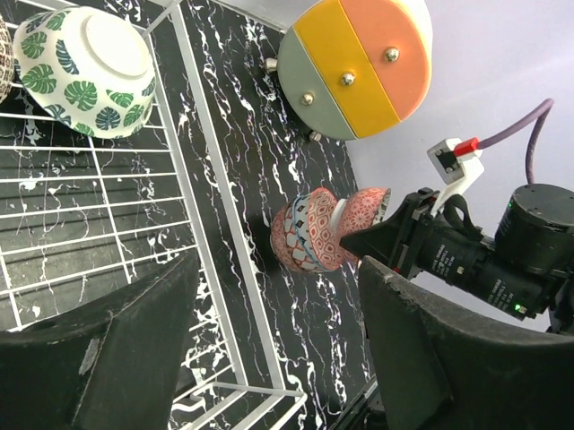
1. Without moving the green-leaf bowl at pixel x=84, y=63, would the gripper need to be moved left to get in line with it?
Yes.
2. The pink bowl at pixel x=365, y=208: which way does the green-leaf bowl at pixel x=84, y=63 have to move to get there, right or left?
Right.
3. Which way in the image, up or down, should the robot move the pink bowl at pixel x=365, y=208 to put it at the green-leaf bowl at pixel x=84, y=63?
Up.
4. Moving the gripper 3.8 inches ahead, are its fingertips carried past the pink bowl at pixel x=365, y=208?
No.
5. The green-leaf bowl at pixel x=84, y=63 is the target. Does the pink bowl at pixel x=365, y=208 need to go farther from the camera or closer to it to reach it? Answer with one word.
Closer.
